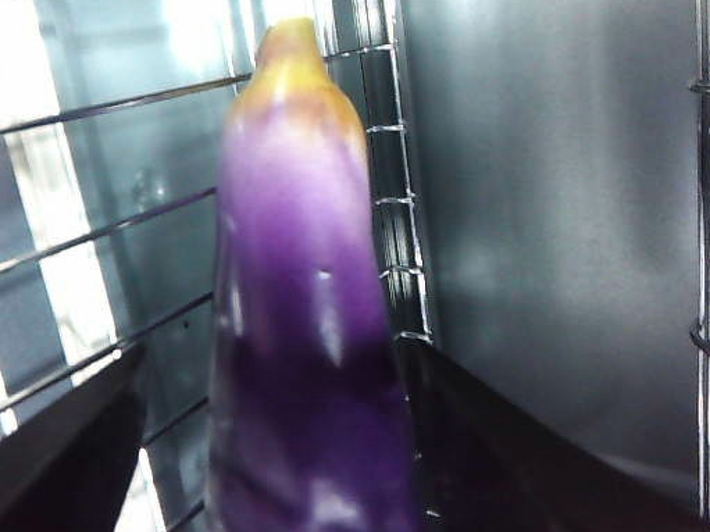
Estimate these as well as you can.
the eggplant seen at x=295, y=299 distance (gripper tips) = 2.2 centimetres
